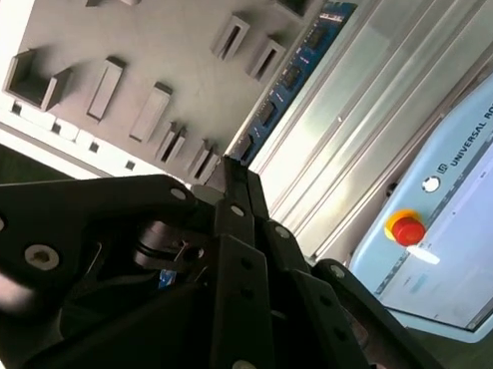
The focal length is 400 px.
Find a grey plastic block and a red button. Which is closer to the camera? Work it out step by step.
Grey plastic block: pixel (225, 47), depth ~ 33.3 cm
Red button: pixel (409, 231), depth ~ 38.2 cm
Depths: 33.3 < 38.2
Answer: grey plastic block
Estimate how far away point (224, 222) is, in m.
0.116
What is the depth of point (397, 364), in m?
0.101
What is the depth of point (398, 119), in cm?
38.7
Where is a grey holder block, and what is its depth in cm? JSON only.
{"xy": [41, 92], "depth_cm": 35.0}
